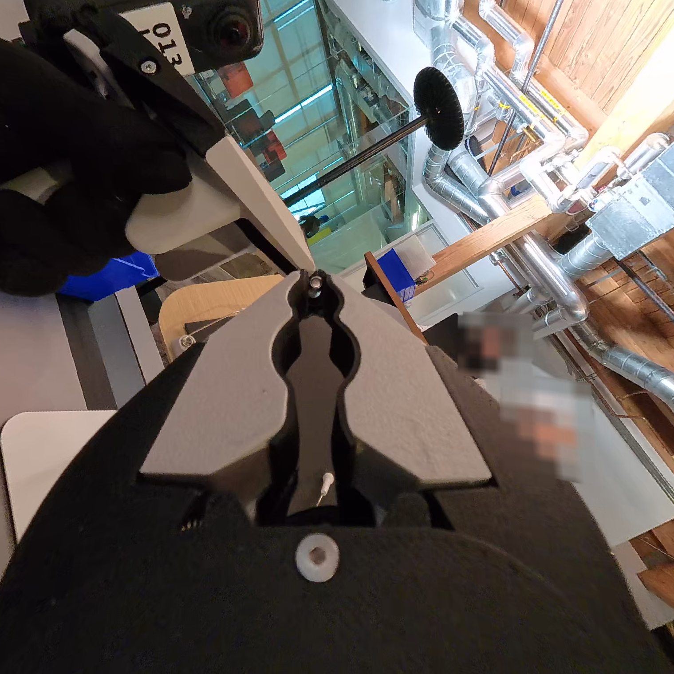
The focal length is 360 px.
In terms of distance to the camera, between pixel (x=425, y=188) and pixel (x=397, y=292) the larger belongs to pixel (x=425, y=188).
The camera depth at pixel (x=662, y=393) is 2.77 meters.
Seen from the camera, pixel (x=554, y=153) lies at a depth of 2.47 meters.
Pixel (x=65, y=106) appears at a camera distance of 0.12 meters.
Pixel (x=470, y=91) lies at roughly 2.77 meters from the camera.
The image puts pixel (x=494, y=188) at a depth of 2.98 meters.
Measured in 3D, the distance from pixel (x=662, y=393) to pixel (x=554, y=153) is 1.89 meters.
